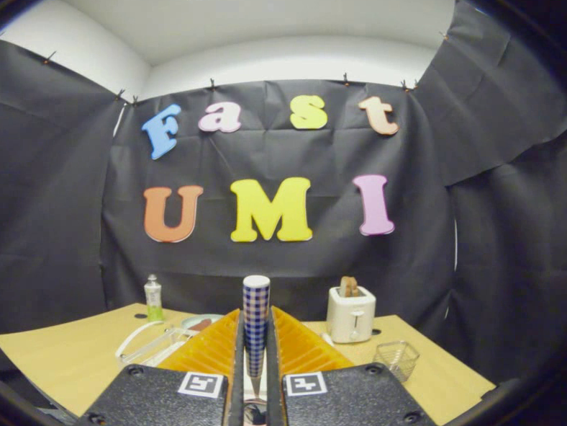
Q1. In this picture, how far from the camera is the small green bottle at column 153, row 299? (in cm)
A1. 65.3

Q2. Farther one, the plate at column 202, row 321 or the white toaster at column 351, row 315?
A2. plate

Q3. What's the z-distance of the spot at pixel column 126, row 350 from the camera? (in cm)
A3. 36.9

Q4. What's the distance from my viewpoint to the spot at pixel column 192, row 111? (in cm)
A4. 108.5

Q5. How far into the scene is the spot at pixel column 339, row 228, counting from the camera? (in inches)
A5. 37.7

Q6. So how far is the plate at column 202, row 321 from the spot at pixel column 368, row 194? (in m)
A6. 0.887

